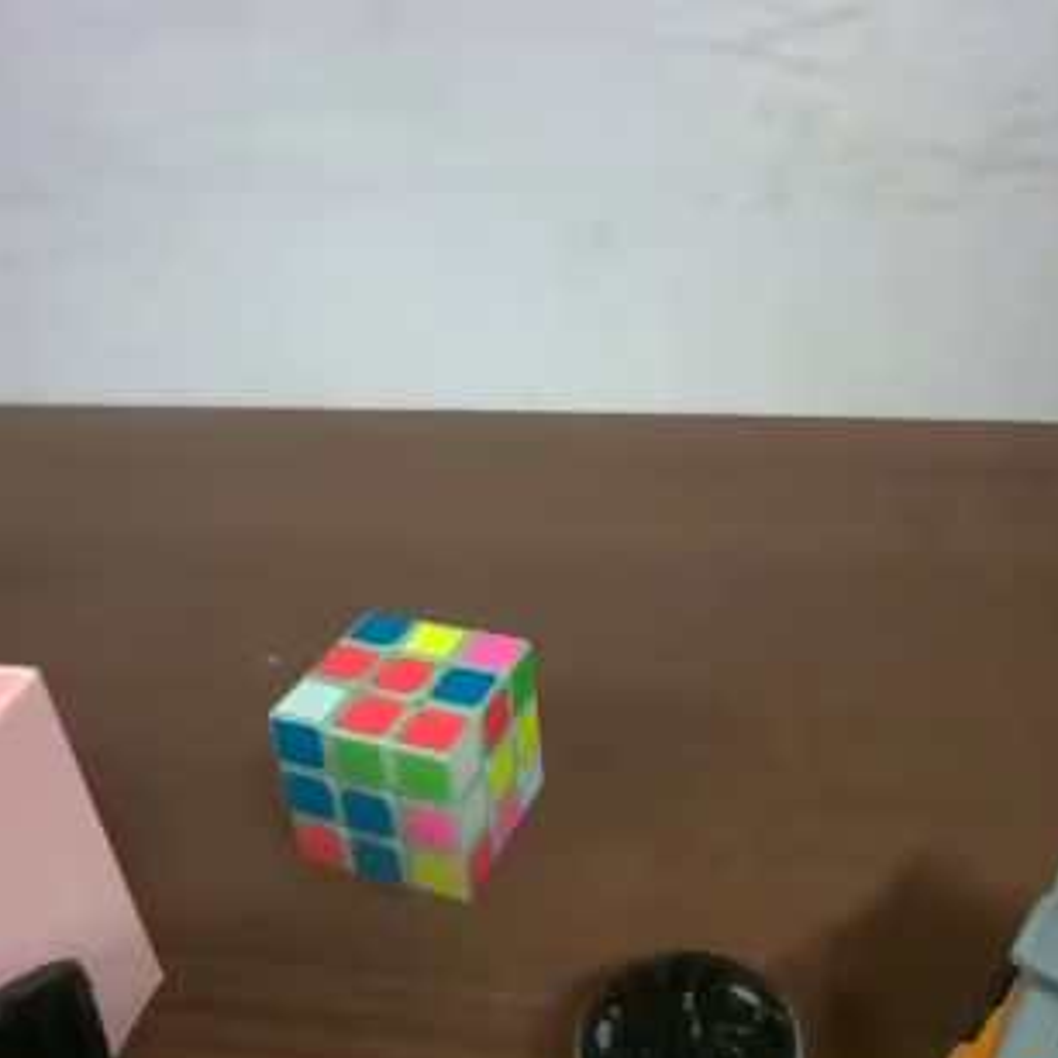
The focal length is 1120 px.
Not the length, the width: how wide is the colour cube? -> Roughly 3.3 in.
